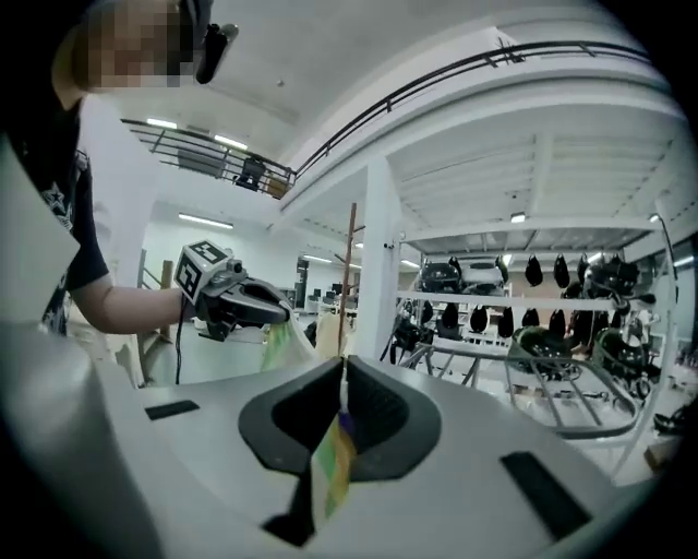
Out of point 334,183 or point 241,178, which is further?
point 241,178

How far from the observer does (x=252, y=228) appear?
4411mm

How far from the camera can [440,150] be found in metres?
1.211

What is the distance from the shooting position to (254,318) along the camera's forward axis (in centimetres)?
21.4

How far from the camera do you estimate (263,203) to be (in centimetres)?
340.6

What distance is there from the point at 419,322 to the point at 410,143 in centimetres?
175.5

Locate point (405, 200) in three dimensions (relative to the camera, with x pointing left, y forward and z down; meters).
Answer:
(-0.998, 2.602, -1.276)

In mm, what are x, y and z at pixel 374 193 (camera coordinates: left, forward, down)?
(-253, 1411, -742)

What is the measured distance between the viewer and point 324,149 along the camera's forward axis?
3.066m

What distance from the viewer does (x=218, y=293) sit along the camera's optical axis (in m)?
0.201

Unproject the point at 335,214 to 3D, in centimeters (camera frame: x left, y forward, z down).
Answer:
(24.8, 339.3, -128.4)

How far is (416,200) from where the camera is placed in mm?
2547

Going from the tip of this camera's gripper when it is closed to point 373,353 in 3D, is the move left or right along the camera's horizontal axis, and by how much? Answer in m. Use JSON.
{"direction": "right", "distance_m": 0.210}

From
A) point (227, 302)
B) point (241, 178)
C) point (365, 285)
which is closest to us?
point (227, 302)

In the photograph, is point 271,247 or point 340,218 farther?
point 271,247

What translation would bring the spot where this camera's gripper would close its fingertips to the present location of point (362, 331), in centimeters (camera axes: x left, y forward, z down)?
(-13.4, 118.2, 40.6)

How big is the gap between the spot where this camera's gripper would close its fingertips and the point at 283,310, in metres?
0.149

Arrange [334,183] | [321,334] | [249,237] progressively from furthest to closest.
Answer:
[249,237]
[334,183]
[321,334]

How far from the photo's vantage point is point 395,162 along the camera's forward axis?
1458 millimetres

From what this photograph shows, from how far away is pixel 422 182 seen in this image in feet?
6.778

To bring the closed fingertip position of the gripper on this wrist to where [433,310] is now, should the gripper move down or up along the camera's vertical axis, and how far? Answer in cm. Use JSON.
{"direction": "down", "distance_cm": 34.5}

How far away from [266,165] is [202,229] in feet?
8.072

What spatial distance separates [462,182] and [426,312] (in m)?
1.847

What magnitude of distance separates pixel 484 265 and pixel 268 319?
128.4cm

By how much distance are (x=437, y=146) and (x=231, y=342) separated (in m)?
4.246

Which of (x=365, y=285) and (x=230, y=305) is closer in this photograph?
(x=230, y=305)

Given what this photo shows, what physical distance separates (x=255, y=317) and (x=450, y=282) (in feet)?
3.919
